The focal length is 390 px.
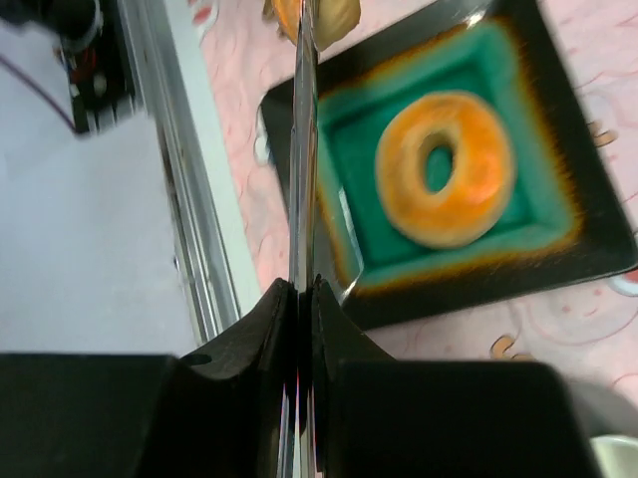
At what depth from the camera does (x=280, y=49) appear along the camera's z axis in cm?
34.2

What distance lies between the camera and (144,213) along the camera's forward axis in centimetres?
40.0

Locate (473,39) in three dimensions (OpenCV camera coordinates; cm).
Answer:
(10.5, -14.0, 26.3)

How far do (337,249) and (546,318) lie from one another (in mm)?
148

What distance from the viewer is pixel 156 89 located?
403mm

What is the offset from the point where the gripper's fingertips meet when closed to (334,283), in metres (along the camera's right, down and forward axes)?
(0.018, 0.013, 0.148)

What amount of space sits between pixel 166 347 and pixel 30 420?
38.1 cm

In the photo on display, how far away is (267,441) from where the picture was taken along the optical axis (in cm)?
7.4

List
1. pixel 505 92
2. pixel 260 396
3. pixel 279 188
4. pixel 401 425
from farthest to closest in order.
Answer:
pixel 279 188
pixel 505 92
pixel 260 396
pixel 401 425

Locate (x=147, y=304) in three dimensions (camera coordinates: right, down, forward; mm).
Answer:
(-174, 60, 394)

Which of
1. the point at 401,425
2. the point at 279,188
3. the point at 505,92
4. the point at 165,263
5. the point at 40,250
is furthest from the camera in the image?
the point at 40,250

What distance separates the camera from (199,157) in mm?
375

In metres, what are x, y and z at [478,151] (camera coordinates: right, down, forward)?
(0.093, -0.055, 0.229)

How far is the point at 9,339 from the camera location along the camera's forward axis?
0.487 m

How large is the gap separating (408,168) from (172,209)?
245 mm

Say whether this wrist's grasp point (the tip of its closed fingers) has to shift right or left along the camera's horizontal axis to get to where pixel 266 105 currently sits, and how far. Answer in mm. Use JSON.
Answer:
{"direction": "left", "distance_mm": 37}

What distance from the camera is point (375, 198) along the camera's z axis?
11.58 inches

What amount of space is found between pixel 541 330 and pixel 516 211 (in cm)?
7.8

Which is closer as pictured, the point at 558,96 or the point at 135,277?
the point at 558,96

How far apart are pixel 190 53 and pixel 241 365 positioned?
39.8 cm

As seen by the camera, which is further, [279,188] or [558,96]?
[279,188]

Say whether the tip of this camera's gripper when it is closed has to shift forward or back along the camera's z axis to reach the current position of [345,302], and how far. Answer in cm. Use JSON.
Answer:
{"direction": "forward", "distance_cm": 14.4}

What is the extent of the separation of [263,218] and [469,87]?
19.0cm

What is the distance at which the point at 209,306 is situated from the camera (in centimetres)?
36.3

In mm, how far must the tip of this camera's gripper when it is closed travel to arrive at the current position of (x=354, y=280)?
148

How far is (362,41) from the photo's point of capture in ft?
0.945

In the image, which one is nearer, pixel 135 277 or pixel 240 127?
pixel 240 127
